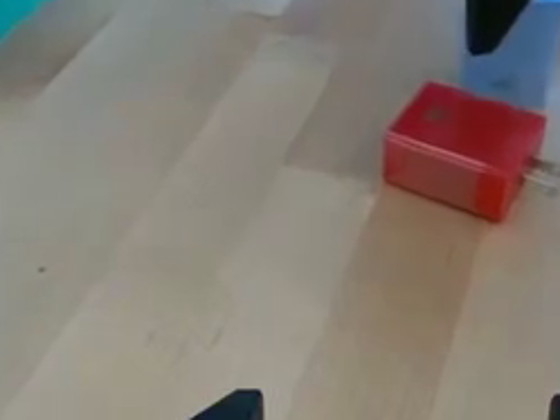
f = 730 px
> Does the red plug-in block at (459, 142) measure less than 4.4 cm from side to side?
no
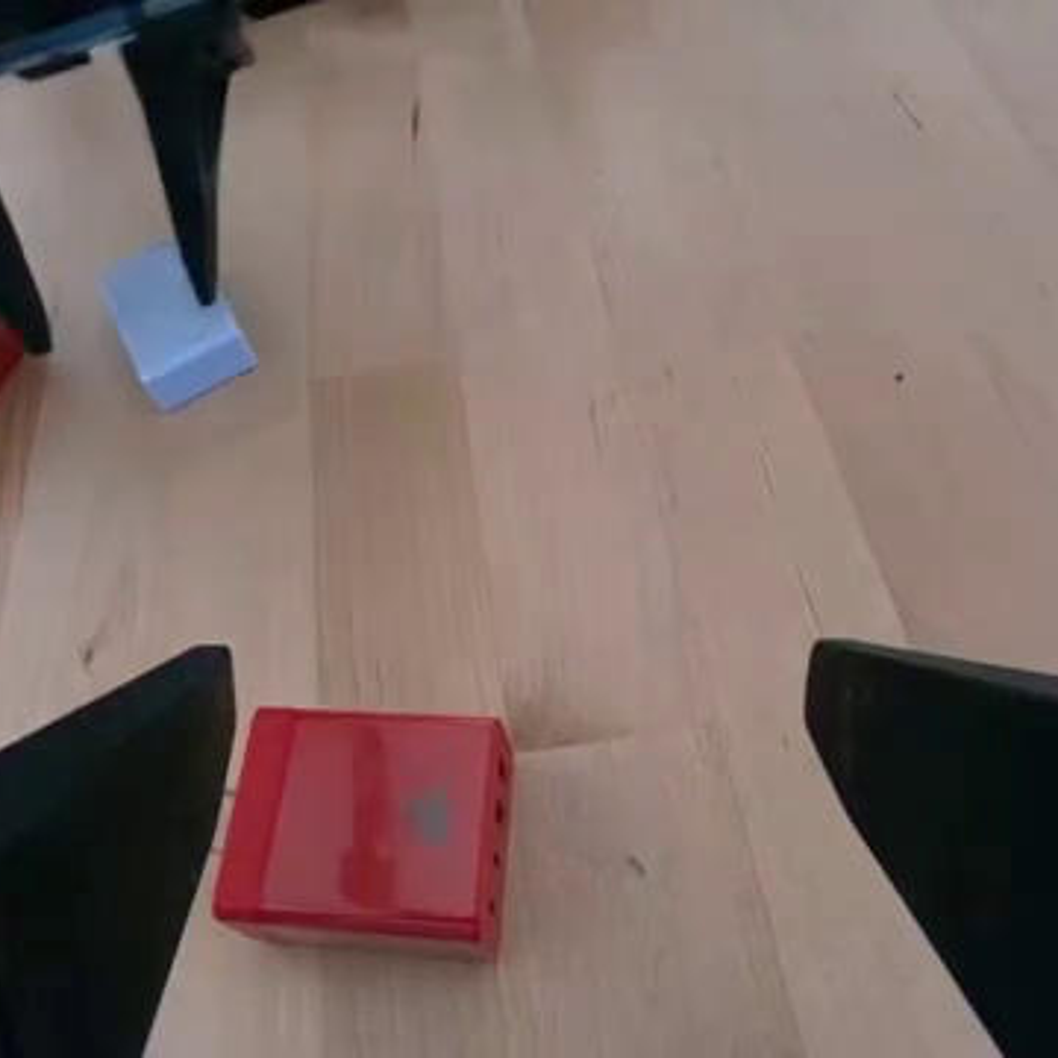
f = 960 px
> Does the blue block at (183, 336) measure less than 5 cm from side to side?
yes
